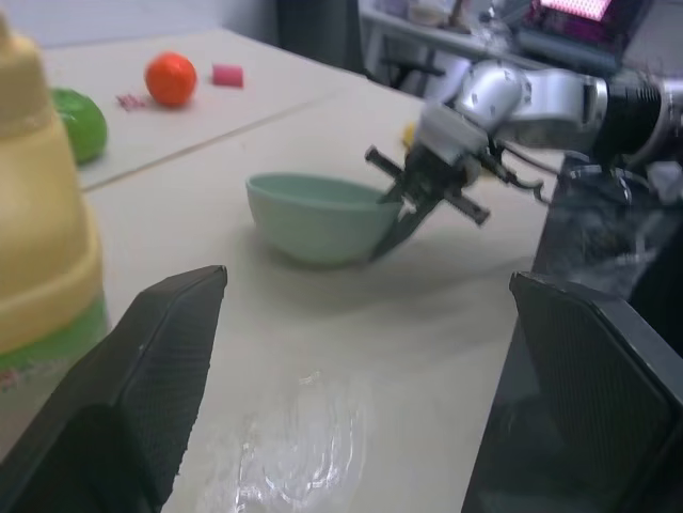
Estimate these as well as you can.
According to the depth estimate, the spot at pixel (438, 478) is 9 inches from the camera.
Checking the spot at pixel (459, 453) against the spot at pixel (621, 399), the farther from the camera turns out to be the spot at pixel (459, 453).
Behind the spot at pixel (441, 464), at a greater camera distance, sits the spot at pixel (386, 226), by 3 inches.
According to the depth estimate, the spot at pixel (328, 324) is 12 inches from the camera.
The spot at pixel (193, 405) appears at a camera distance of 3 inches.
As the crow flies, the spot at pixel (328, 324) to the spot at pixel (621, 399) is 10 inches.
